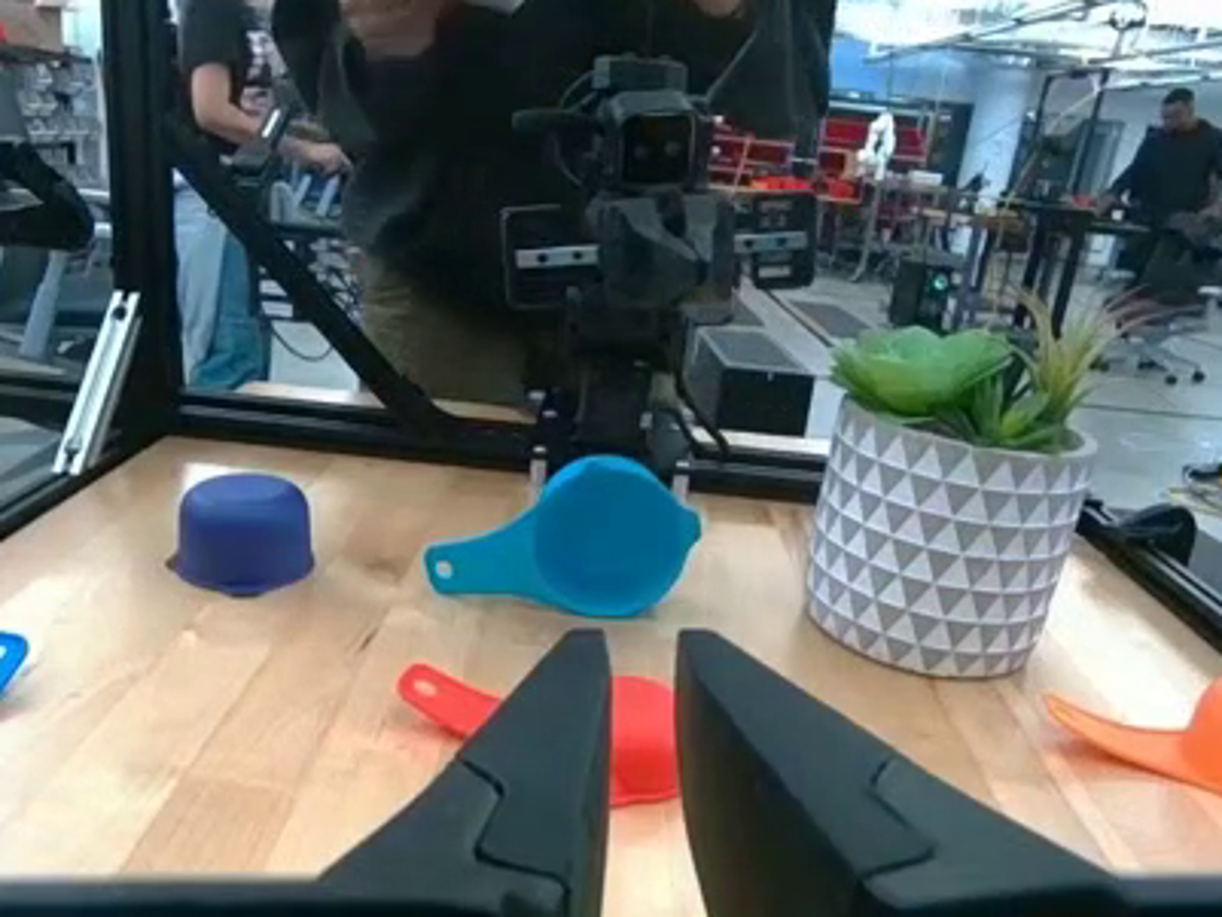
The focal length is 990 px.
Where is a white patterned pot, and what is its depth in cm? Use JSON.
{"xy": [943, 534], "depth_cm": 48.8}
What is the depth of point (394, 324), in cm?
91.0
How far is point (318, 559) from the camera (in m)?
0.585
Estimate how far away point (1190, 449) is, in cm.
388.6
